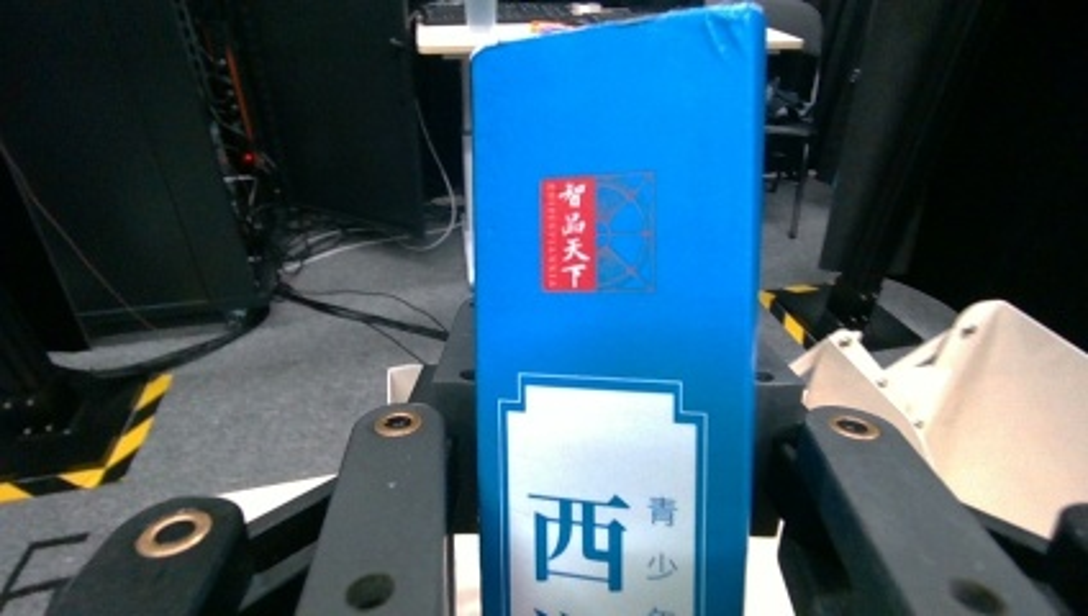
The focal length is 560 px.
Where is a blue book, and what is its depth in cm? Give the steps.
Pixel: (614, 319)
Edges: (476, 310), (758, 310)
Span in the image = 758 - 476 = 282 px
True span ~ 3.5 cm
Distance = focal length * true span / span in the image = 560 * 3.5 / 282 = 7.0 cm
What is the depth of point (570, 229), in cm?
6.8
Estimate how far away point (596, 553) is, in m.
0.072
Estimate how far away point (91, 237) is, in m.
1.305
